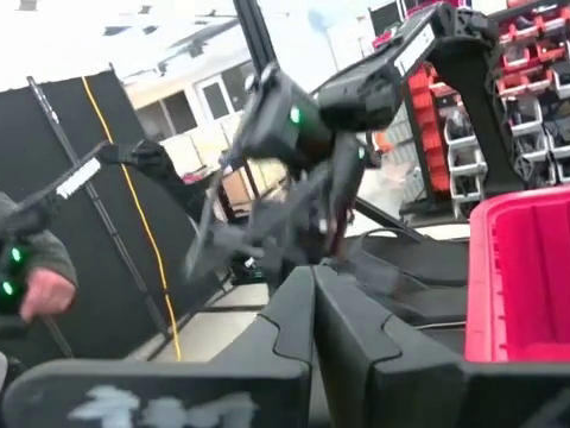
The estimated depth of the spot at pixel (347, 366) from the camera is 0.071 m.
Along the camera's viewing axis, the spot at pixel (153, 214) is 2.797 m out.
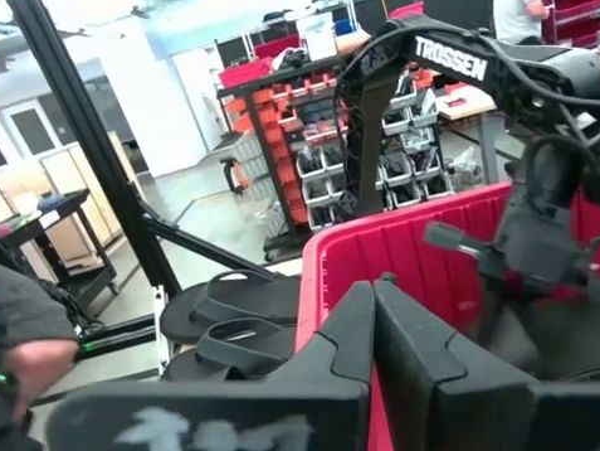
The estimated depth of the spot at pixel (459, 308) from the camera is 0.504 m.
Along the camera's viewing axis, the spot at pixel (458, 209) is 0.452 m out.
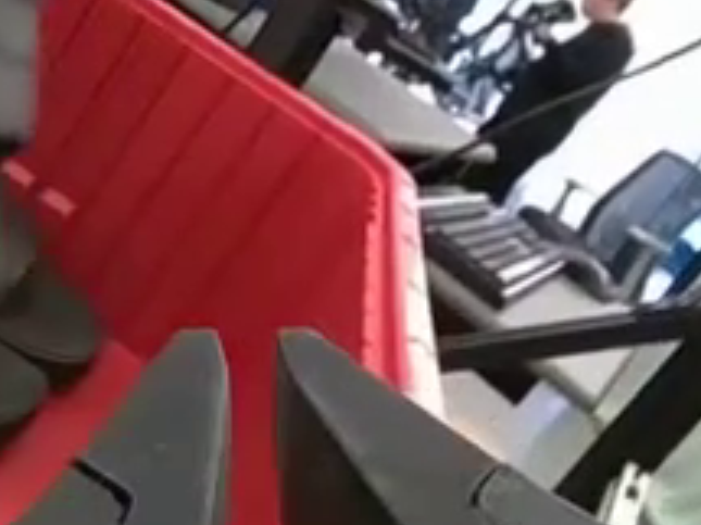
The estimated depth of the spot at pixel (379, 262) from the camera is 0.466 m.
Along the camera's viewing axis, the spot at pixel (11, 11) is 0.369 m out.
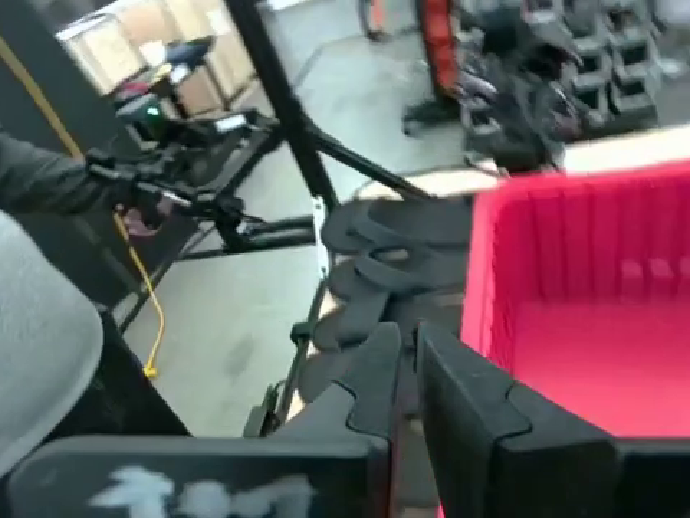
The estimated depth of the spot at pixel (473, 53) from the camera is 0.583 m.
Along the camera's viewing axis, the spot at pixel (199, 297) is 2.596 m out.
